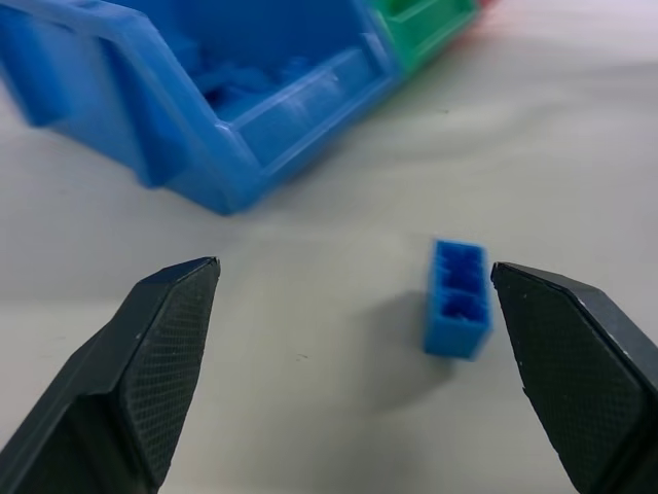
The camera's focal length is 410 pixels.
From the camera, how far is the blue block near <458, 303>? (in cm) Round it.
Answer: 12 centimeters.
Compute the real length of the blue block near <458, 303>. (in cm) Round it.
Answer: 4 centimeters.
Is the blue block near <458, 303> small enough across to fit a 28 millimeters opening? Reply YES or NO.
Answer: YES.
